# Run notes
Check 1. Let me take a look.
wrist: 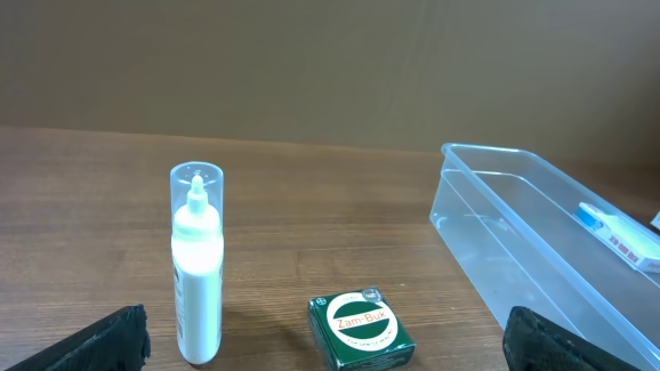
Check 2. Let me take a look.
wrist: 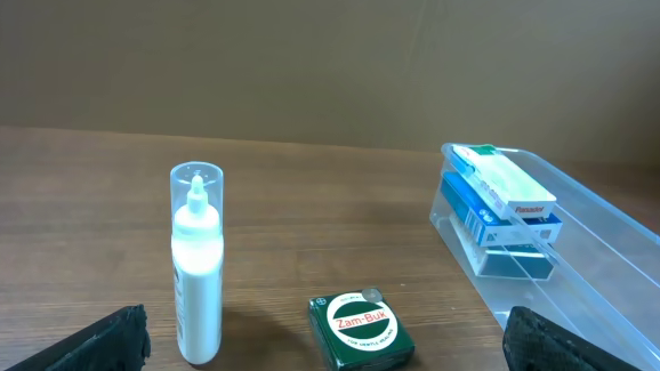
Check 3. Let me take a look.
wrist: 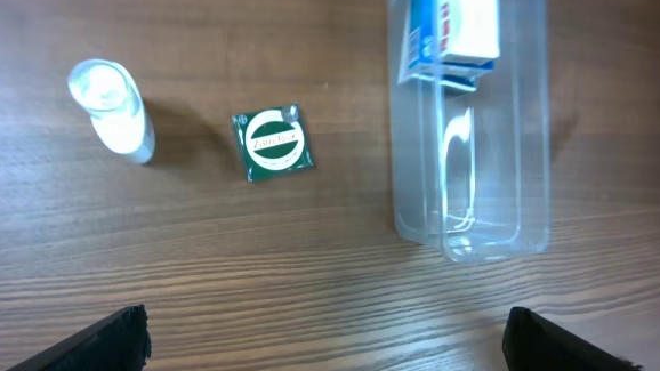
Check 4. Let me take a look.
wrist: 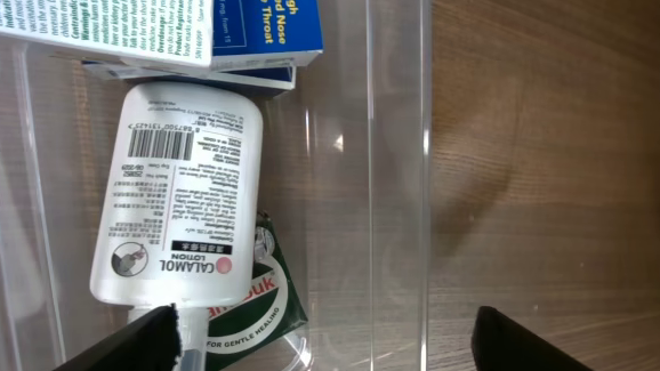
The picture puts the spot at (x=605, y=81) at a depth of 33.6 cm.
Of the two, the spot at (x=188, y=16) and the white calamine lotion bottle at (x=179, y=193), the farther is the white calamine lotion bottle at (x=179, y=193).
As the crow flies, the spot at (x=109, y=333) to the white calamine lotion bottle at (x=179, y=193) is 9.7 cm.
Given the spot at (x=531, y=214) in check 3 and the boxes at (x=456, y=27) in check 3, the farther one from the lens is the spot at (x=531, y=214) in check 3.
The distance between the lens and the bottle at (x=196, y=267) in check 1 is 21.1 cm.
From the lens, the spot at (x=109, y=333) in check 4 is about 18.6 cm away.
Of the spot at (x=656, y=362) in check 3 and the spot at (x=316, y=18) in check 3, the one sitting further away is the spot at (x=656, y=362) in check 3.
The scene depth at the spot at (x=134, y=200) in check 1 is 41.7 cm.
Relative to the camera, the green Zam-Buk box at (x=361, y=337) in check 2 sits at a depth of 27.0 cm.
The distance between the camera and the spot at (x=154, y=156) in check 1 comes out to 51.3 cm.
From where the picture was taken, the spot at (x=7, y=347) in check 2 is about 24.6 cm away.
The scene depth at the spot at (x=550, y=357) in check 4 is 6.6 cm.
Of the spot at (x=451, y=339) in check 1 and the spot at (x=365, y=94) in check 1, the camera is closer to the spot at (x=451, y=339) in check 1.
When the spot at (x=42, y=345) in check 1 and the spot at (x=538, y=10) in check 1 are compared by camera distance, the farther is the spot at (x=538, y=10) in check 1.
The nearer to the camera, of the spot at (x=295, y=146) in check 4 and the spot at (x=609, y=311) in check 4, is the spot at (x=295, y=146) in check 4.
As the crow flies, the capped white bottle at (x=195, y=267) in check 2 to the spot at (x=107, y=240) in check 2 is 19.8 cm.
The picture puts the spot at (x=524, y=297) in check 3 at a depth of 48.1 cm.
